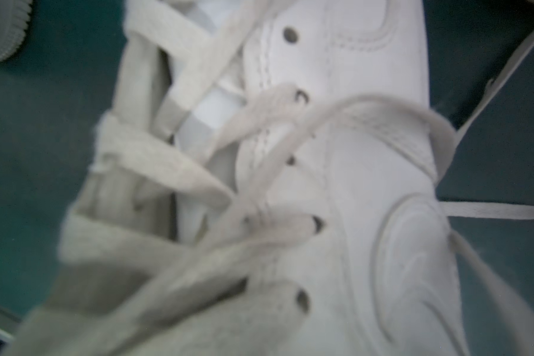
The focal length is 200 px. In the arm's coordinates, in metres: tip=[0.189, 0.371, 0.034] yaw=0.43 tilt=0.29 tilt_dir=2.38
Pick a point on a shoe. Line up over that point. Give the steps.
Shoe: pixel (277, 64)
Where the gripper would land: (257, 253)
Gap right in the image: about 0.009 m
Gap up in the image: about 0.086 m
Image right, in the arm's axes = (cos(yaw), sin(yaw)) = (cos(0.43), sin(0.43)) = (0.909, 0.417)
Image up, in the arm's axes = (-sin(yaw), cos(yaw)) = (-0.417, 0.909)
Move = gap right * image right + gap up * image up = 0.009 * (0.909, 0.417) + 0.086 * (-0.417, 0.909) = (-0.028, 0.082) m
Target = tip + move = (0.189, 0.371) + (-0.028, 0.082) = (0.161, 0.453) m
Length of the move = sqrt((-0.028)^2 + 0.082^2) = 0.087 m
Lined up already (within 0.02 m)? 0.087 >= 0.02, so no
